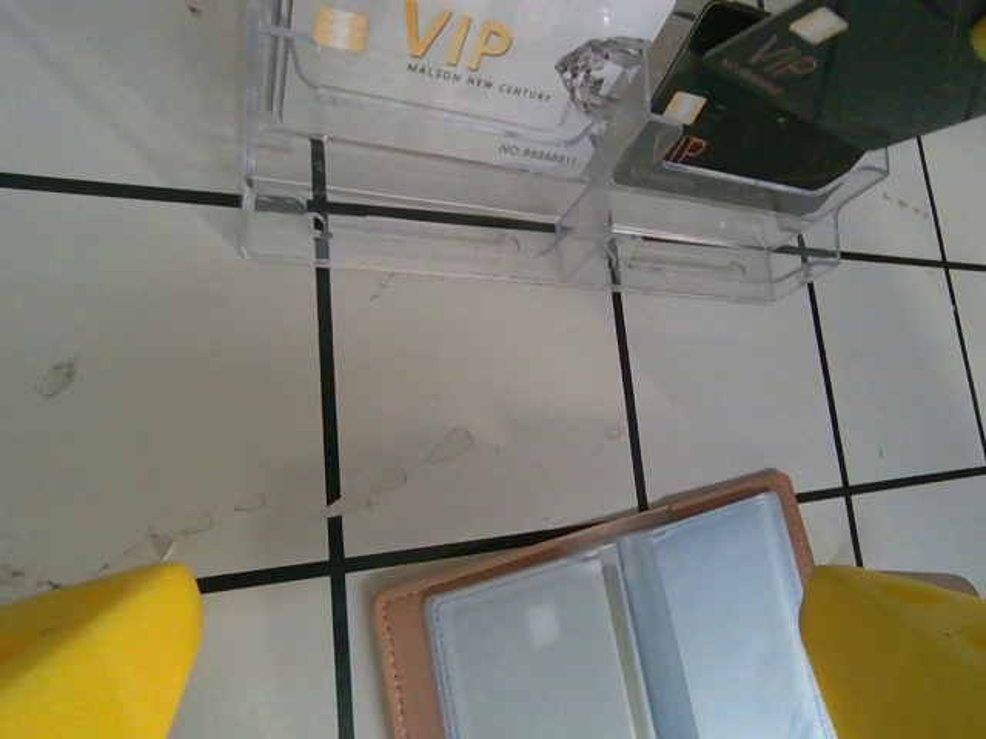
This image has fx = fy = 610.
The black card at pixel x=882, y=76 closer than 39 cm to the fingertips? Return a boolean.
true
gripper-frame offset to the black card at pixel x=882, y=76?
10.0 cm right / 7.2 cm up / 10.8 cm forward
